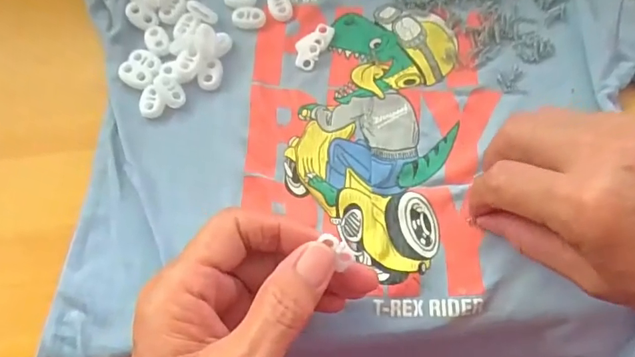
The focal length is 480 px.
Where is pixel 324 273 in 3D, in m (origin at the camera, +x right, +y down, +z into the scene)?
(0.003, 0.039, 0.200)

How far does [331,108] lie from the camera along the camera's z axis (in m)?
0.30

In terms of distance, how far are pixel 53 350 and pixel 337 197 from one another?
168mm

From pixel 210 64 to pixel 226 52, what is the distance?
15 millimetres

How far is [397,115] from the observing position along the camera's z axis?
0.29 m

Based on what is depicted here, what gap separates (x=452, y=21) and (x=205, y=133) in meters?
0.18

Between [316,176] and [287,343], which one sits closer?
[287,343]

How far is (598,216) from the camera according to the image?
0.614ft

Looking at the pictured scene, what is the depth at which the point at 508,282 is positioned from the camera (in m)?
0.25

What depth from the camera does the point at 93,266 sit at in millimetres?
264

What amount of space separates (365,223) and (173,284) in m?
0.12

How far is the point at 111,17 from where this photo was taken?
0.32 metres

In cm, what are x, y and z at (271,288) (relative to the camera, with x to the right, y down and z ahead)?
(-1.8, 4.4, 19.0)

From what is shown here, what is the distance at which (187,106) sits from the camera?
302 mm

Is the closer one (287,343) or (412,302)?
(287,343)

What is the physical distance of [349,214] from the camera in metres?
0.27

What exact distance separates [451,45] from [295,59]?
0.10 meters

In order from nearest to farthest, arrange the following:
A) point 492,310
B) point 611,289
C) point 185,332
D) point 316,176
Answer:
1. point 185,332
2. point 611,289
3. point 492,310
4. point 316,176

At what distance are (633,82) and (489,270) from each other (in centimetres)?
15.5

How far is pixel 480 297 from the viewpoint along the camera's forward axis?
249mm

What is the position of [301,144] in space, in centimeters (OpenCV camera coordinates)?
(-0.9, -2.0, 28.9)

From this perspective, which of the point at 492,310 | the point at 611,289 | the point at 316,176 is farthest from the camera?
the point at 316,176

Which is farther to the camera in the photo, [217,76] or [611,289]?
[217,76]
